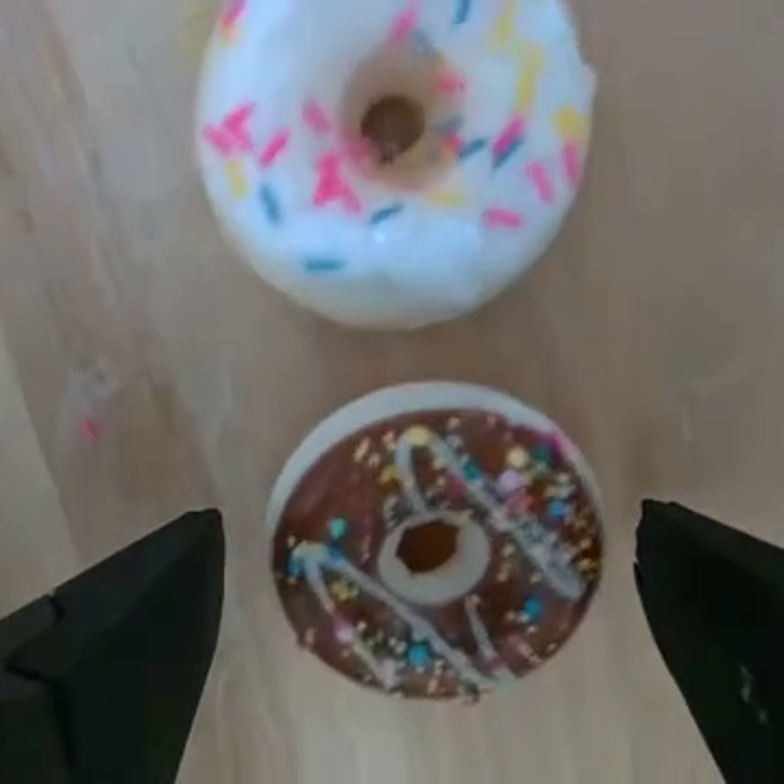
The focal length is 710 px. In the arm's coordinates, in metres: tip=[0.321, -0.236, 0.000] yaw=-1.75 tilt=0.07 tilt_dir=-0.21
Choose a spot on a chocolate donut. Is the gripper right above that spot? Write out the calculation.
Chocolate donut: pixel (436, 541)
Spot straight below the gripper: (425, 522)
Gap right in the image: about 0.000 m
Gap up in the image: about 0.003 m
Image right, in the arm's axes = (cos(yaw), sin(yaw)) = (cos(-1.75), sin(-1.75)) = (-0.178, -0.984)
Image up, in the arm's axes = (-sin(yaw), cos(yaw)) = (0.984, -0.178)
Move = gap right * image right + gap up * image up = 0.000 * (-0.178, -0.984) + 0.003 * (0.984, -0.178) = (0.003, -0.001) m
Target = tip + move = (0.321, -0.236) + (0.003, -0.001) = (0.324, -0.237) m
Length of the move = sqrt(0.003^2 + (-0.001)^2) = 0.003 m
Lined up (within 0.02 m)? 0.003 < 0.02, so yes
